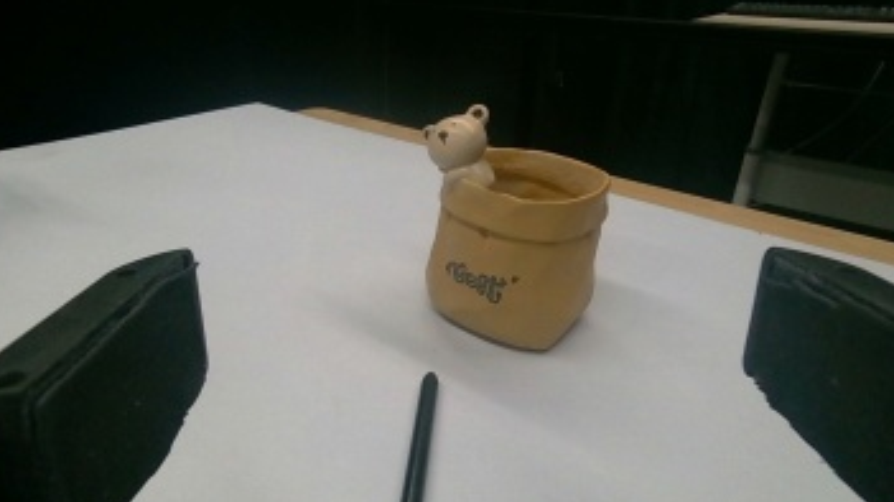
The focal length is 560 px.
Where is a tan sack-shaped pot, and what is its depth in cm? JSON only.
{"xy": [510, 266], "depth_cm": 24.5}
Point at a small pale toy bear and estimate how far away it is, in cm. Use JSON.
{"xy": [457, 133], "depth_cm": 24.6}
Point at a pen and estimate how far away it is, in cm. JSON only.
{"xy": [429, 388], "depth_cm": 23.4}
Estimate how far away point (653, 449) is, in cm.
21.2
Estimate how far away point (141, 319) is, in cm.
6.9
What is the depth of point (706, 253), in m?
0.366
